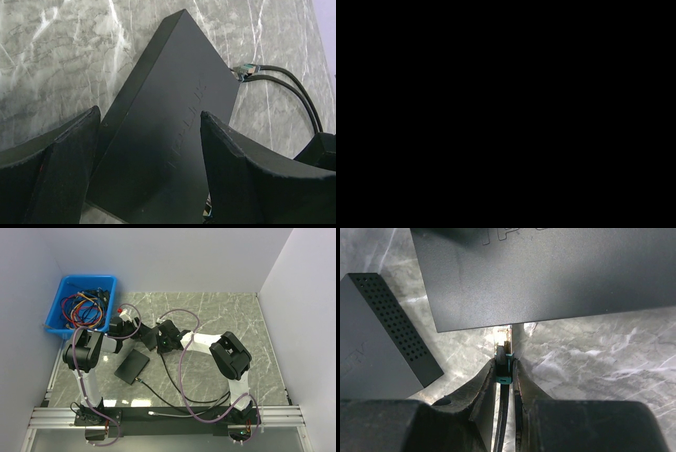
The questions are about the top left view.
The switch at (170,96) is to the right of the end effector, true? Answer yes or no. Yes.
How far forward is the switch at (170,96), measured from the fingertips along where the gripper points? 27 millimetres.
